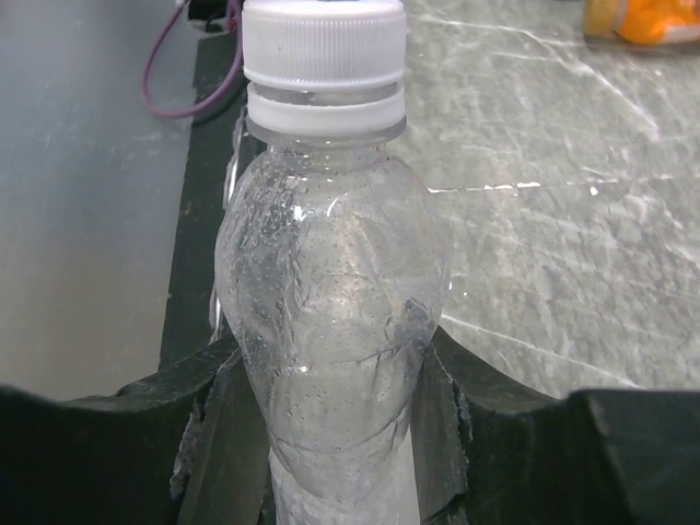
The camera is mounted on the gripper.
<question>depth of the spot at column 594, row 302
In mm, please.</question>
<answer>The spot at column 594, row 302 sits 327 mm from the camera.</answer>
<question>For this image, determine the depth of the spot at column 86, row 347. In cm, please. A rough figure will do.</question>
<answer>Relative to the camera, the spot at column 86, row 347 sits at a depth of 39 cm.</answer>
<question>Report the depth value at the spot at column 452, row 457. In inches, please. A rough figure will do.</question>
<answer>The camera sees the spot at column 452, row 457 at a depth of 3 in.</answer>
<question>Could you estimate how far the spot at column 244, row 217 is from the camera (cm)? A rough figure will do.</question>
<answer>From where the picture was taken, the spot at column 244, row 217 is about 9 cm away.</answer>
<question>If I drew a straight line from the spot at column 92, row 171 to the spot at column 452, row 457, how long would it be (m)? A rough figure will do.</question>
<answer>The spot at column 92, row 171 and the spot at column 452, row 457 are 0.51 m apart.</answer>
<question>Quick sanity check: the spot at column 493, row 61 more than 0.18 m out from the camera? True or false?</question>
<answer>True.</answer>
